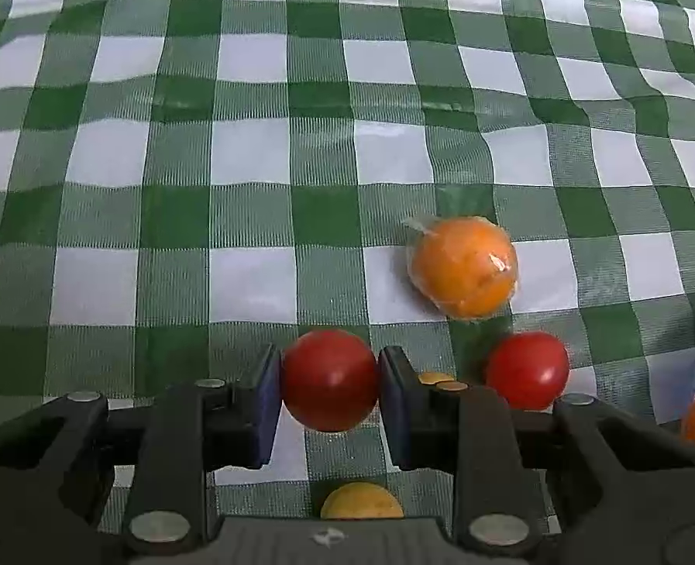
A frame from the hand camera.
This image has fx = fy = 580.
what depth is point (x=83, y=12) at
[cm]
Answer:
25.0 centimeters.
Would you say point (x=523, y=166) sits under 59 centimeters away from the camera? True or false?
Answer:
True.
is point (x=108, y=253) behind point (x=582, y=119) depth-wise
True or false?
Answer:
False.
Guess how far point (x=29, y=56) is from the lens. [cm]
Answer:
23.4 centimeters.
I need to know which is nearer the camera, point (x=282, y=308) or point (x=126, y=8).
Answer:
Point (x=282, y=308).
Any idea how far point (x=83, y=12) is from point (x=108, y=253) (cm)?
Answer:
14.2 centimeters.
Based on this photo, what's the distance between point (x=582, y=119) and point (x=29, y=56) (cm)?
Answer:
28.1 centimeters.
